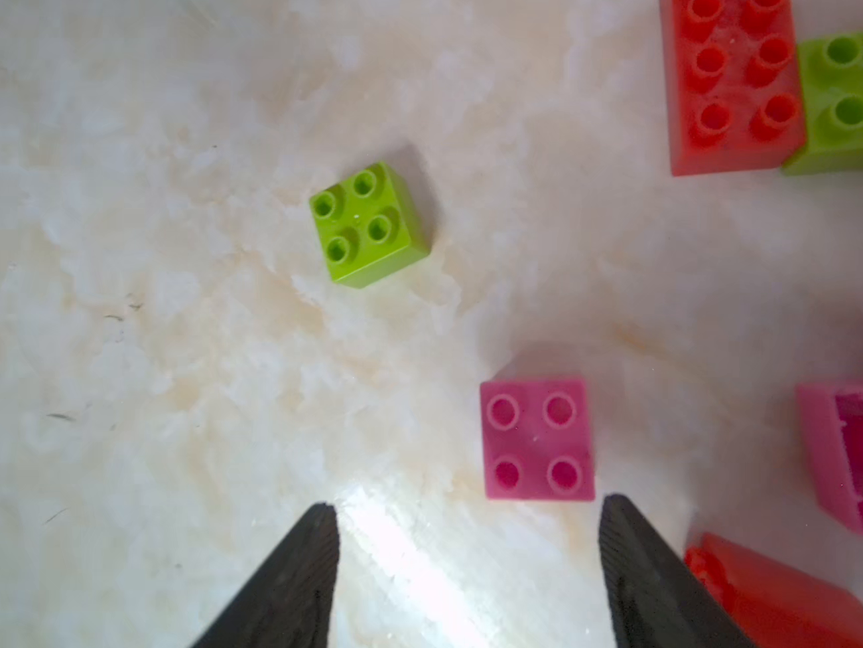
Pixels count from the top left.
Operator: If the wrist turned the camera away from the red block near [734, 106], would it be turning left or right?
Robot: left
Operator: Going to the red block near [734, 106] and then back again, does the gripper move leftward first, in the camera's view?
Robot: no
